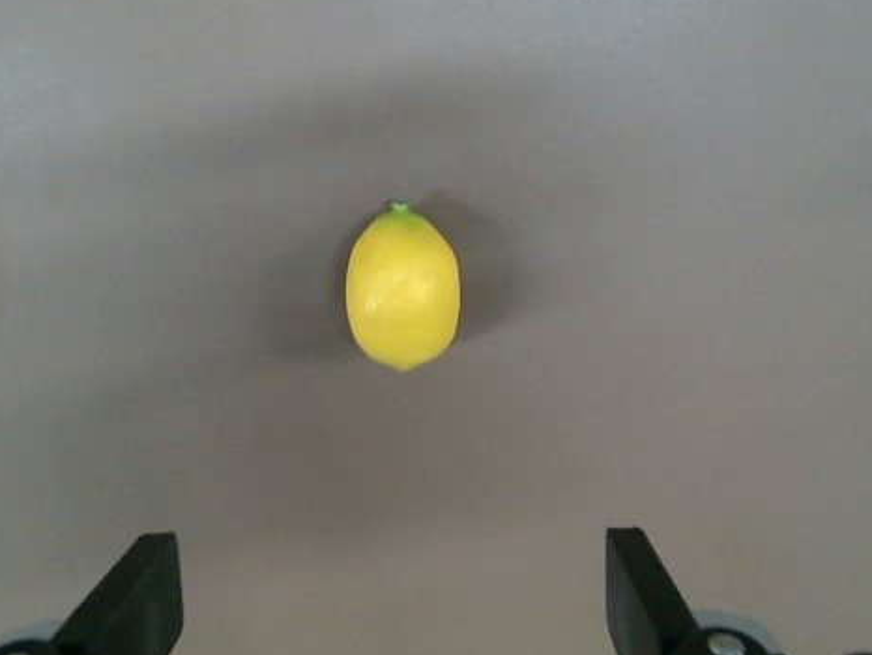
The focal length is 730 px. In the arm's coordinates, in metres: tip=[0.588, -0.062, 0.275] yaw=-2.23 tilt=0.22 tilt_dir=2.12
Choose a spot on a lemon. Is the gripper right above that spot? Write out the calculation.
Lemon: at (403, 272)
Spot straight below the gripper: (450, 251)
Error right in the image: about -0.023 m
Error up in the image: about -0.005 m
Image right, in the arm's axes = (cos(yaw), sin(yaw)) = (cos(-2.23), sin(-2.23)) = (-0.612, -0.790)
Image up, in the arm's axes = (-sin(yaw), cos(yaw)) = (0.790, -0.612)
Move = error right * image right + error up * image up = -0.023 * (-0.612, -0.790) + (-0.005) * (0.790, -0.612) = (0.010, 0.021) m
New position = tip + move = (0.588, -0.062) + (0.010, 0.021) = (0.598, -0.041) m
Length of the move = sqrt(0.010^2 + 0.021^2) = 0.023 m
Lined up (within 0.02 m)? 0.023 >= 0.02, so no
